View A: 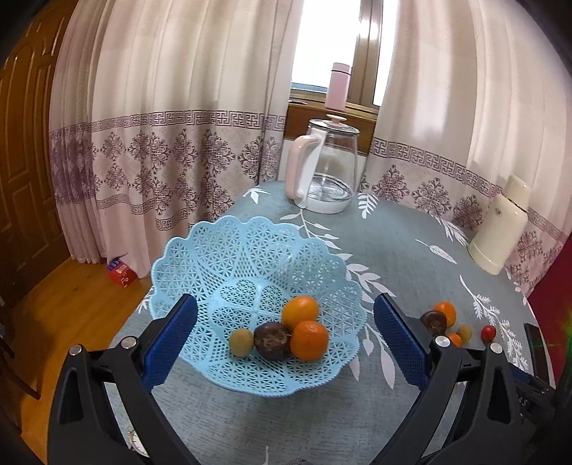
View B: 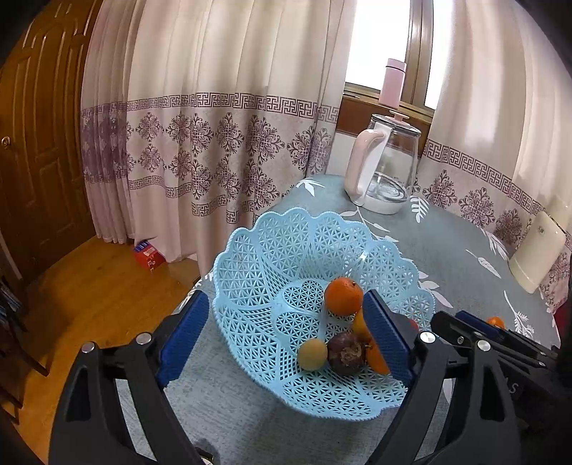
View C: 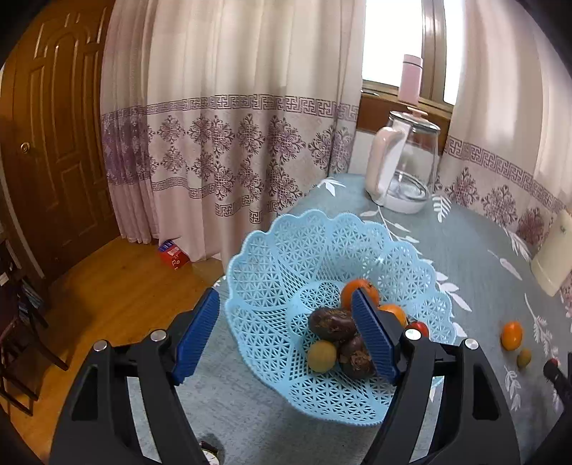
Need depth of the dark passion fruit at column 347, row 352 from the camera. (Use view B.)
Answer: 15.5 centimeters
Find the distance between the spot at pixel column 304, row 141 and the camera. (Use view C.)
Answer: 60.5 centimeters
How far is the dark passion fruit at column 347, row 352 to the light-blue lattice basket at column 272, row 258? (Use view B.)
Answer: 12.1 centimeters
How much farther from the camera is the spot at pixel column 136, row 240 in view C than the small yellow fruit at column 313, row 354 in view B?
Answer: 115.5 centimeters
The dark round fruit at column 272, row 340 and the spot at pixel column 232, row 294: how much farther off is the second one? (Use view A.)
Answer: 6.0 centimeters
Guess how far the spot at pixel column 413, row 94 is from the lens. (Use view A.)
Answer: 45.0 centimeters
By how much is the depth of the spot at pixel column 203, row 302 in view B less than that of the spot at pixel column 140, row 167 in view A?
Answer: 65.9 centimeters
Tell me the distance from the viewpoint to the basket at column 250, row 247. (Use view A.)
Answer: 28.9 centimeters
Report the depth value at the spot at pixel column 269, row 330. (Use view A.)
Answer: 19.4 centimeters
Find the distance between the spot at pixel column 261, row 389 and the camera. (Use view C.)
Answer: 14.4 centimeters
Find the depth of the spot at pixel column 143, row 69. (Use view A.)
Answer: 55.2 centimeters
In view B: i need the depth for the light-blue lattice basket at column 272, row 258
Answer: 23.0 centimeters
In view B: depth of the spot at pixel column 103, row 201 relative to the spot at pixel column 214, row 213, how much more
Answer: 17.7 centimeters
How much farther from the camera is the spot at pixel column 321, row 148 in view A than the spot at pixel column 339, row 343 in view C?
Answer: 23.9 centimeters
